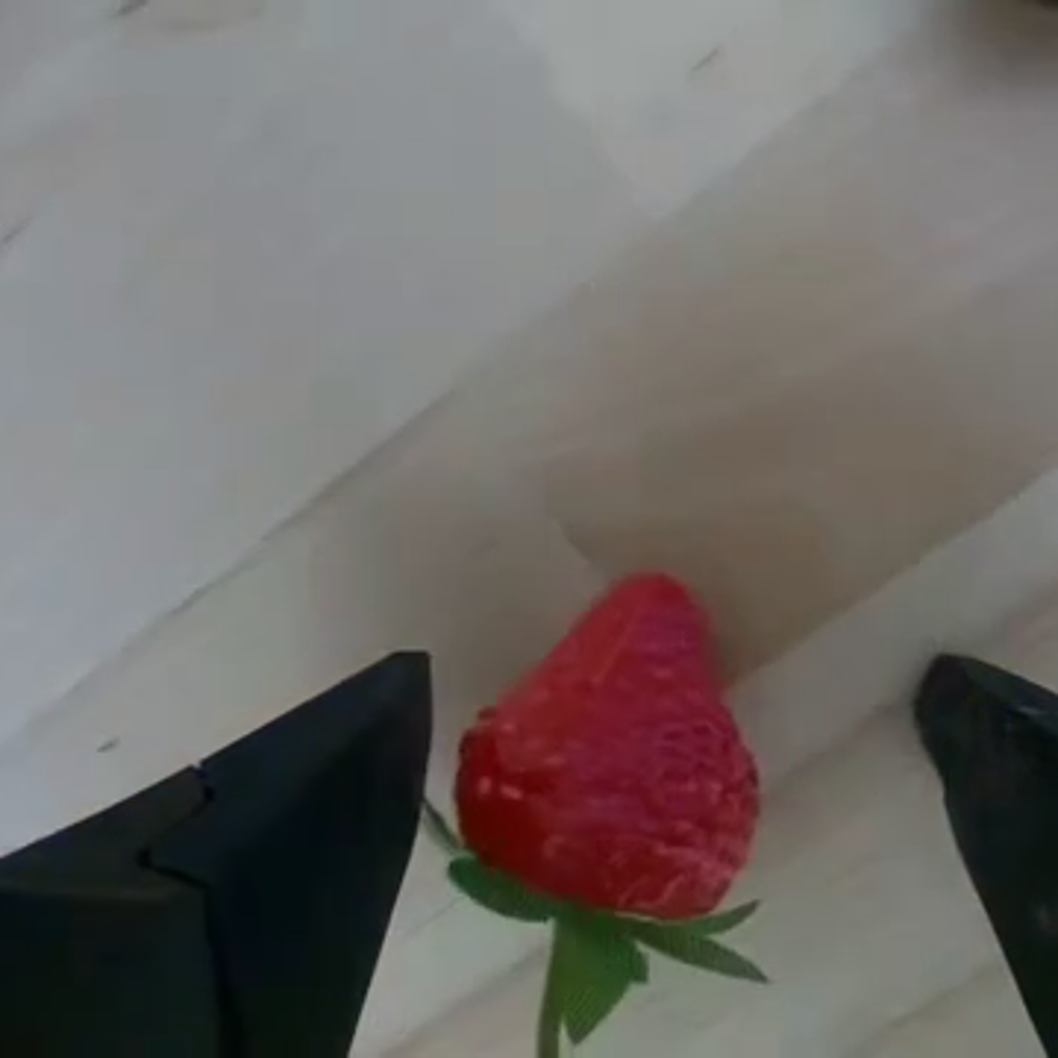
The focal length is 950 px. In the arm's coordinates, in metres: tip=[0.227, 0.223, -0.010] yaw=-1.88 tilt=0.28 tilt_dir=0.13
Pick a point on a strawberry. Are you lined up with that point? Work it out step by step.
Strawberry: at (612, 777)
Going straight down, the gripper lands at: (687, 704)
Error right in the picture ≈ -0.007 m
Error up in the picture ≈ -0.002 m
Picture right, in the arm's axes = (cos(yaw), sin(yaw)) = (cos(-1.88), sin(-1.88)) = (-0.304, -0.953)
Picture up, in the arm's axes = (-sin(yaw), cos(yaw)) = (0.953, -0.304)
Move = error right × picture right + error up × picture up = -0.007 × (-0.304, -0.953) + (-0.002) × (0.953, -0.304) = (0.000, 0.007) m
Target = tip + move = (0.227, 0.223) + (0.000, 0.007) = (0.227, 0.230) m
Distance to move = √(0.000² + 0.007²) = 0.007 m
Lined up (within 0.02 m)? 0.007 < 0.02, so yes
